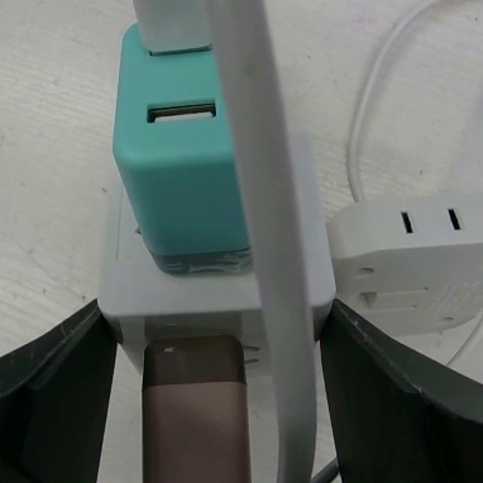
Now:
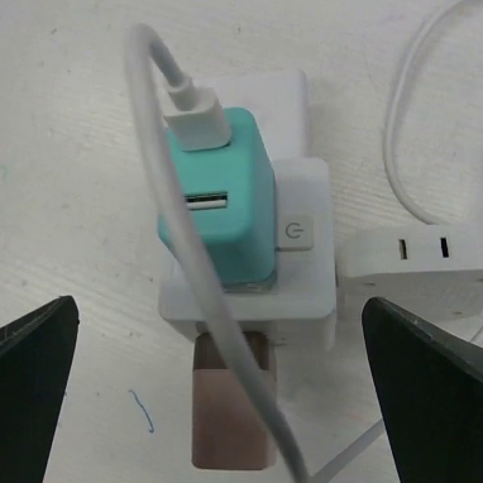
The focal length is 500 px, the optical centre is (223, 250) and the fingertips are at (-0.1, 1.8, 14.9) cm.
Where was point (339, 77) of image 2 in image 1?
[301, 81]
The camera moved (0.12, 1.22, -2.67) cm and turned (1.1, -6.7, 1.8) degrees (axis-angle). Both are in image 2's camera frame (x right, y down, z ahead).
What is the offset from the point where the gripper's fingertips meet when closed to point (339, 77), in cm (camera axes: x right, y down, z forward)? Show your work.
In image 1: (301, 81)
Lens distortion: small
Corrected for the turn = (301, 81) rotated by (-1.1, 6.7, -1.8) degrees = (356, 84)
Parallax in x = 356 - 339 = 17 px
Pixels from centre = 356 - 223 = 133 px
Depth = (focal length * move right - pixels from centre * move ahead) / parallax = (500 * 0.12 - 133 * (-2.67)) / 17 = (60 - (-355.11)) / 17 = 415.11 / 17 = 24.4 cm
Right of the camera = (x - centre x) * depth / focal length = (339 - 223) * 24.4 / 500 = 5.7 cm
Down from the camera = (y - centre y) * depth / focal length = (77 - 250) * 24.4 / 500 = -8.4 cm
Offset = (right, down, depth) - fingertips = (5.7, -8.4, 24.4) - (-0.1, 1.8, 14.9) = (5.8, -10.2, 9.5) cm
If I closed now, would that point be between the fingertips? no
